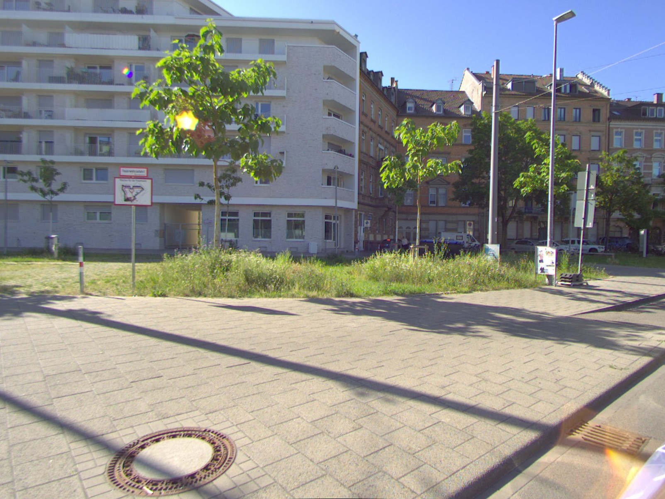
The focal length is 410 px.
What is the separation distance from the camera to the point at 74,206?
34.4 m

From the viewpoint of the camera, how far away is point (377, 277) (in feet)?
42.1

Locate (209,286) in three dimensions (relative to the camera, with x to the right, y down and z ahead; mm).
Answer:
(-2675, 773, 9015)

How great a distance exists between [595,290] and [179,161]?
3030cm

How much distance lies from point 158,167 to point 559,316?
108ft

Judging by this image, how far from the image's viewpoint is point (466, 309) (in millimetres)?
8113

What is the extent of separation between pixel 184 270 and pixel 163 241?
1041 inches

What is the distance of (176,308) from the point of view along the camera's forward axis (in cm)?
718

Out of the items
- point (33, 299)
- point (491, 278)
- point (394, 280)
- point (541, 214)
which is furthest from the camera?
point (541, 214)

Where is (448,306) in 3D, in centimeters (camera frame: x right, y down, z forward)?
(234, 111, 831)

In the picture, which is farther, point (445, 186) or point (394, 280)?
point (445, 186)

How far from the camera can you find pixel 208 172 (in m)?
33.9

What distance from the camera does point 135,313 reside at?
669 centimetres

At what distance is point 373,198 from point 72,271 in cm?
3177

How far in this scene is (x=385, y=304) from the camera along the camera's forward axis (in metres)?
8.30

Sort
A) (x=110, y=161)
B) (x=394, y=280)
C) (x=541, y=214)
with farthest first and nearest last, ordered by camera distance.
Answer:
1. (x=541, y=214)
2. (x=110, y=161)
3. (x=394, y=280)

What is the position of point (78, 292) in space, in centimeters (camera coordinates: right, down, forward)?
(-523, 86, 860)

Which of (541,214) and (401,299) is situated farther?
(541,214)

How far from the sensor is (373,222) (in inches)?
1662

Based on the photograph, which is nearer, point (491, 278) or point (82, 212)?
point (491, 278)

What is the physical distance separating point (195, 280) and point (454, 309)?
5.85m

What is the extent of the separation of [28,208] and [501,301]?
38.5m

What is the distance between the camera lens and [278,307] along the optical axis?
298 inches
